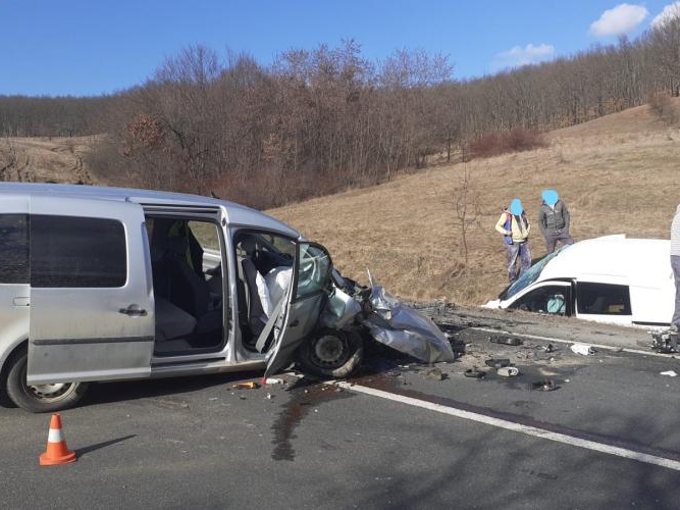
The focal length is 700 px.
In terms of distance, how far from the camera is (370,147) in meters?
49.3

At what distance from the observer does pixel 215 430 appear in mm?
5130

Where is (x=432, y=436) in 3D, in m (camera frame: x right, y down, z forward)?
(0.67, 1.31, 5.03)

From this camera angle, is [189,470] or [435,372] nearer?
[189,470]

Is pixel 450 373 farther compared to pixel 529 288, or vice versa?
pixel 529 288

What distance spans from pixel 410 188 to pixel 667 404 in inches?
1255

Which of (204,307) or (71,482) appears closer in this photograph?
(71,482)

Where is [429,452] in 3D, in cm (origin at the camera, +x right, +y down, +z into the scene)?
(61, 133, 472)

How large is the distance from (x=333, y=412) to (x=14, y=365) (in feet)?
8.05

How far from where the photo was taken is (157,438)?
4.97 meters

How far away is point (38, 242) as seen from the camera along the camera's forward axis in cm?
520

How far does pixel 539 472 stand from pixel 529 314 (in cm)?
594

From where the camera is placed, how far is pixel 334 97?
48534mm

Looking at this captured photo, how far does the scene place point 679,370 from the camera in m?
6.83

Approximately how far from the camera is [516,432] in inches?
200

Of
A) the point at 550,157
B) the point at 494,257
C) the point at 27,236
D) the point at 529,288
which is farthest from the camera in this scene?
the point at 550,157

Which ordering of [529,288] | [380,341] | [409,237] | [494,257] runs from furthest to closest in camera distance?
1. [409,237]
2. [494,257]
3. [529,288]
4. [380,341]

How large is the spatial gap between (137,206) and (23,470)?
2.20 m

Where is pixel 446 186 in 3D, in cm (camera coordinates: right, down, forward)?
(526, -341, 3454)

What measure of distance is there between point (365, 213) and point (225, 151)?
21.2 metres

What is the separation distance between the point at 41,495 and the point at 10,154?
253 feet

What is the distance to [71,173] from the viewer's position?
69513mm

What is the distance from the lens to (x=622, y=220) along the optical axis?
20863 millimetres
